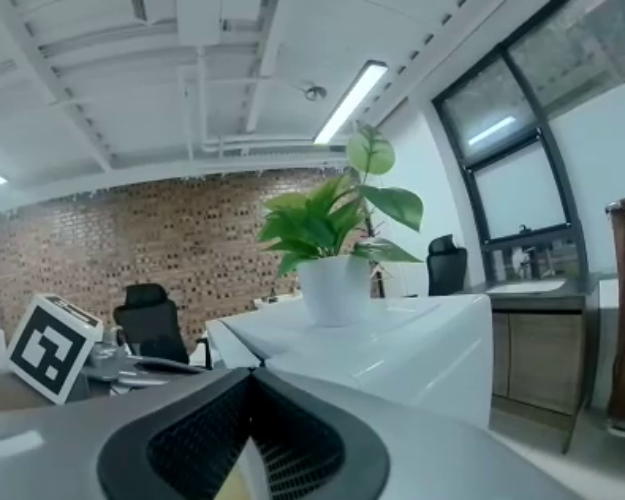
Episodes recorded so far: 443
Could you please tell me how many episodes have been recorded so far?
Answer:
443 episodes
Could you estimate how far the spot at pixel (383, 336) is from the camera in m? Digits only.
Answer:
0.23
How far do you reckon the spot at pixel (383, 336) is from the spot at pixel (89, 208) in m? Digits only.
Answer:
3.47
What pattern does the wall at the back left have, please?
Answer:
A brick pattern
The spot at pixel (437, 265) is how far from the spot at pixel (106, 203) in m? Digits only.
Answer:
3.89
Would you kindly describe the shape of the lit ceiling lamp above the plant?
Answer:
It is a long, narrow rectangle.
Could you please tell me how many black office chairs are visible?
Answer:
There are two black office chairs visible.
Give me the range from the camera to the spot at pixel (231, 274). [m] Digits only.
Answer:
2.74
